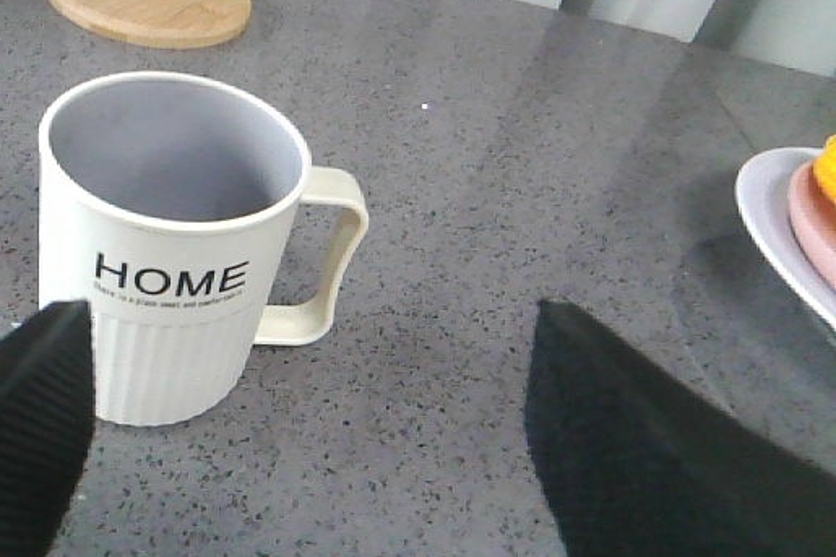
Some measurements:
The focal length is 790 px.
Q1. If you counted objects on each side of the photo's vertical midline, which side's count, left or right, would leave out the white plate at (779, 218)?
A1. Left

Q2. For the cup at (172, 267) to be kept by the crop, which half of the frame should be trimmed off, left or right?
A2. Right

